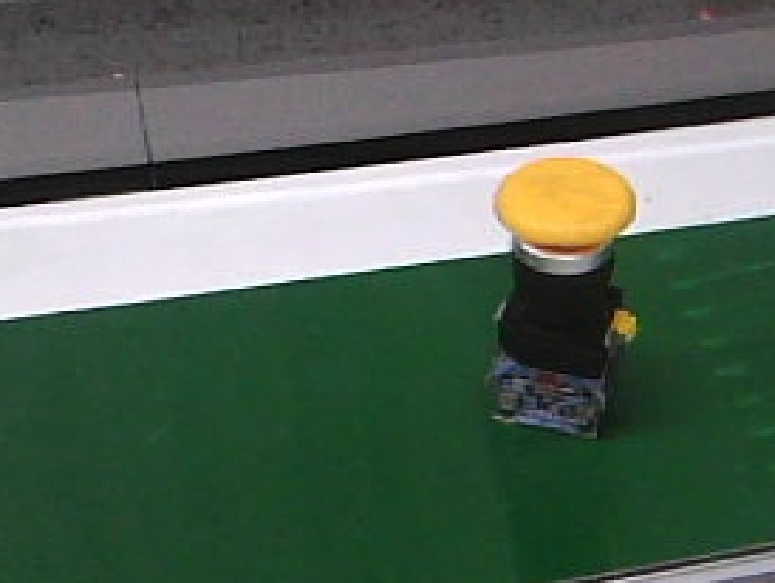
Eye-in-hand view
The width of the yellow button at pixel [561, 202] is thirty-six millimetres.
